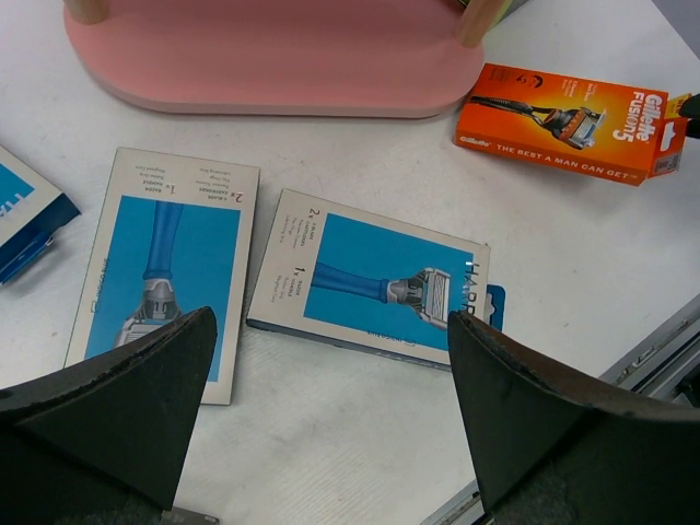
[request] Which lies nearer to the arm's fingertips, the orange pack at <604, 130> or the blue-and-white pack at <35, 208>?
[reply] the blue-and-white pack
[request] Range to the pink top board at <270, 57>? No need to be exact. Spell it out.
[reply] thirty-nine centimetres
[request] Is the pointing axis of your fingers within 5 centimetres of the pink top board? Reply YES or NO.
[reply] NO
